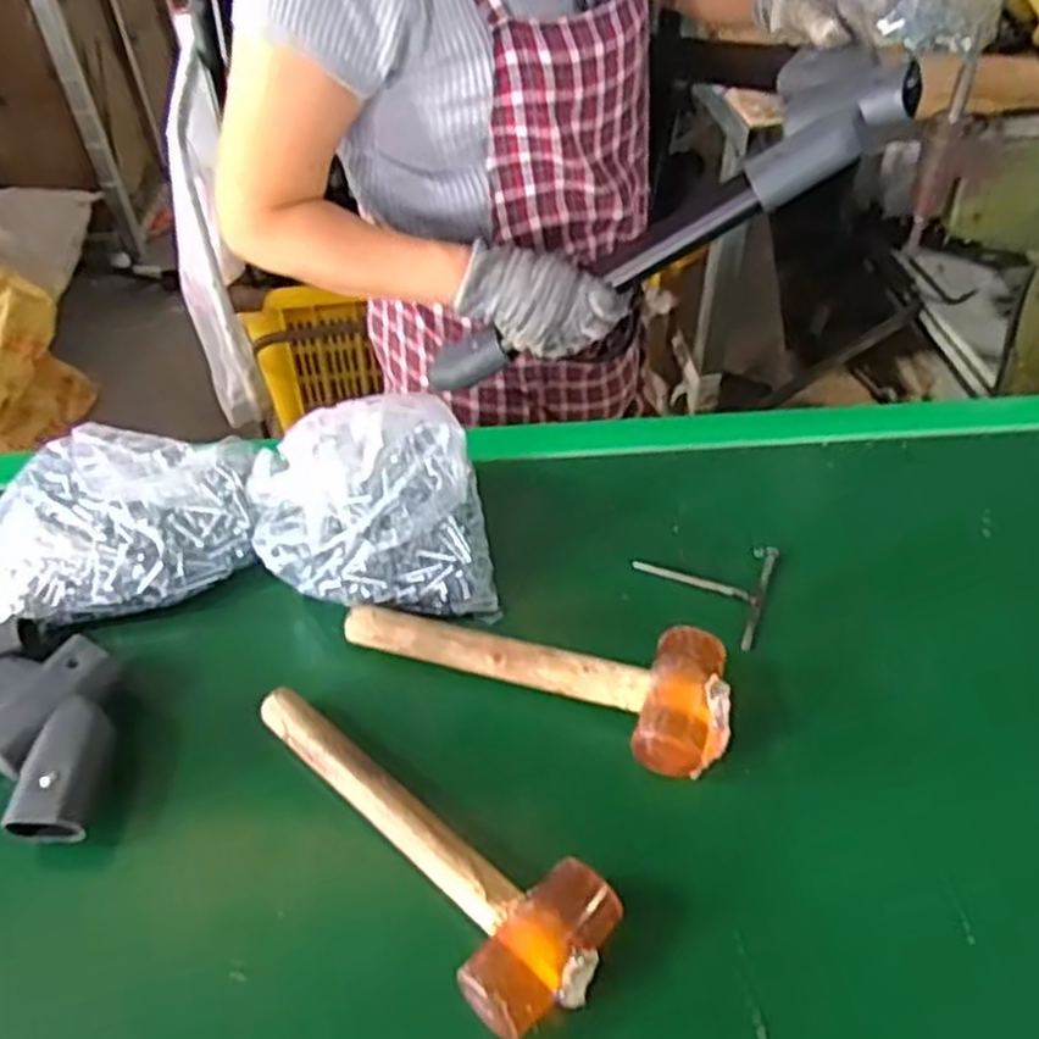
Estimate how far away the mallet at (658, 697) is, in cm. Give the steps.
Endpoints: (344, 639), (727, 663)
True size: about 27.8 cm
Size in the image = sqrt((727 - 344)^2 + (663 - 639)^2) = 384 px
Focal length: about 930 px
Depth = focal length * true size / size in the image = 930 * 27.8 / 384 = 67.3 cm
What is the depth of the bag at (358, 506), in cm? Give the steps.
Endpoints: (252, 506), (482, 507)
True size: about 17.1 cm
Size in the image = sqrt((482 - 252)^2 + (507 - 506)^2) = 230 px
Depth = focal length * true size / size in the image = 930 * 17.1 / 230 = 69.1 cm
